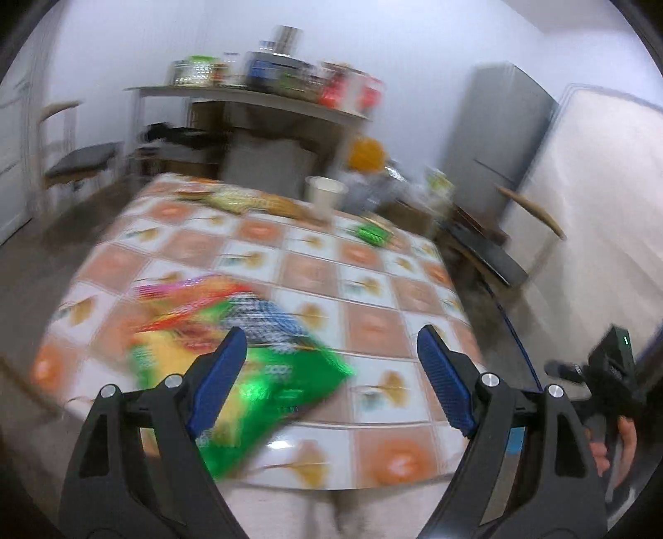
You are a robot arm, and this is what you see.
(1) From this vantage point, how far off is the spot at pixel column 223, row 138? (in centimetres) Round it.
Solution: 130 centimetres
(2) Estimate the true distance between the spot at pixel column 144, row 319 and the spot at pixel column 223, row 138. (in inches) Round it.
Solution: 55 inches
